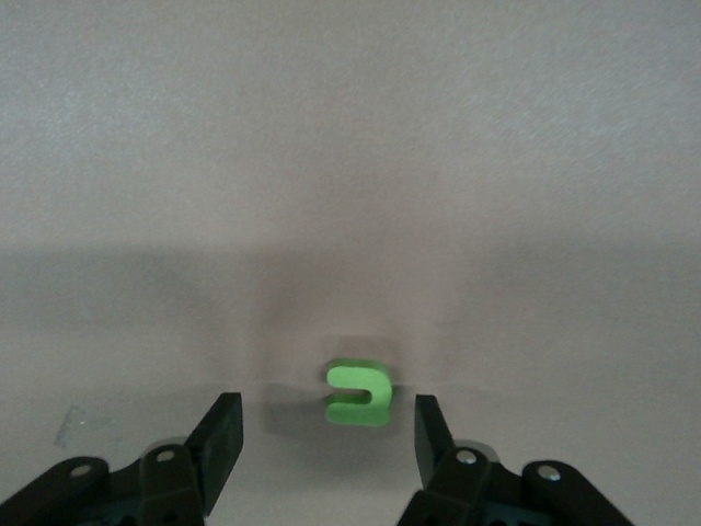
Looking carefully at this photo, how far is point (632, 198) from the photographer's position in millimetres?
146

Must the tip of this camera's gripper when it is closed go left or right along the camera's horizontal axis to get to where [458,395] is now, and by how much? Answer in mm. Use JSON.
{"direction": "right", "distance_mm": 50}

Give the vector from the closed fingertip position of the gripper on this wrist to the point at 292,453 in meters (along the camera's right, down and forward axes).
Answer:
(-0.014, 0.010, 0.001)

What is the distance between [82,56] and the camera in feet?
0.460

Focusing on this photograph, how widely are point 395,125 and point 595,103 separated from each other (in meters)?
0.067

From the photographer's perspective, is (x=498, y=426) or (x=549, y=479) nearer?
(x=549, y=479)

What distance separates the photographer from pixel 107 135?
0.145 m

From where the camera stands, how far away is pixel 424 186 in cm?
14.6

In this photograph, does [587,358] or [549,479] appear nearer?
[549,479]

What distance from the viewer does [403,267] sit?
15.1 centimetres

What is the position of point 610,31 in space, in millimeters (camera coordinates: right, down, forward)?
(83, -77, 137)

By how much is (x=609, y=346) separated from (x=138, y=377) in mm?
177

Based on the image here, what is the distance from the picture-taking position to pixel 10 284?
0.155 metres

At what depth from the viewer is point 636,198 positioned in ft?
0.479

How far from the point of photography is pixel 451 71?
0.140 m

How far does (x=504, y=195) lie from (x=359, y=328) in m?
0.069

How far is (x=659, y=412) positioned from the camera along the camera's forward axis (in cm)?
16.0

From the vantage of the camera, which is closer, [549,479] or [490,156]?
[549,479]

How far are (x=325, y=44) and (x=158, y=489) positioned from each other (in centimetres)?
13.5

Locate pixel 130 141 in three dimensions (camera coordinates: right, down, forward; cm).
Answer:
(-7.7, -4.3, 14.5)

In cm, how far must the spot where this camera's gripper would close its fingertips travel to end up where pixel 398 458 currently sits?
3.0

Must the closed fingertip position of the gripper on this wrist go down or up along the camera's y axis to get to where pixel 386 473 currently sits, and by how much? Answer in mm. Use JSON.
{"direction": "down", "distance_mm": 19}

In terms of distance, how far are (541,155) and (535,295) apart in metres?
0.049

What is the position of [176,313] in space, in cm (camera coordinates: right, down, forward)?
(-6.5, 1.7, 15.6)

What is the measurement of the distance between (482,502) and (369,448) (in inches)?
2.85
